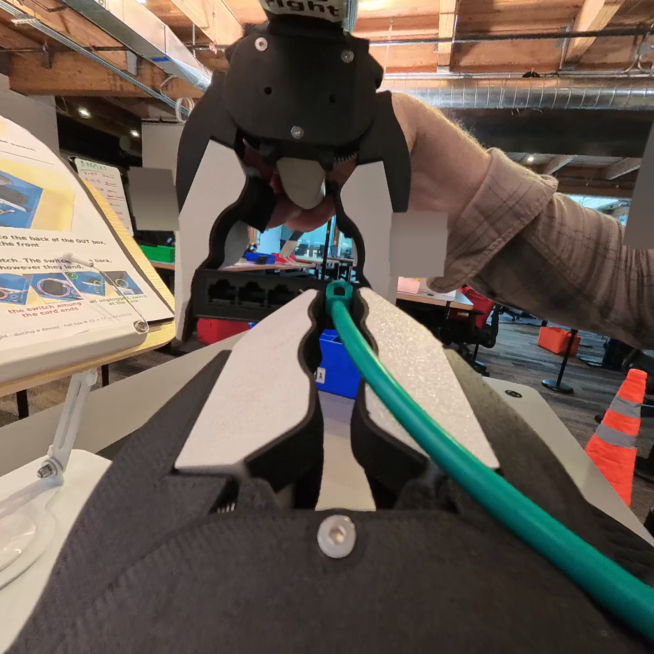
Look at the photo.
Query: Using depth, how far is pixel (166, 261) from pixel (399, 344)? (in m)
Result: about 2.70 m
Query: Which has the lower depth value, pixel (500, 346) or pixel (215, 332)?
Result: pixel (215, 332)
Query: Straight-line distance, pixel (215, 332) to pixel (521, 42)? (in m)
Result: about 4.29 m
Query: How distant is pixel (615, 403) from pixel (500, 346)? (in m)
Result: about 3.11 m
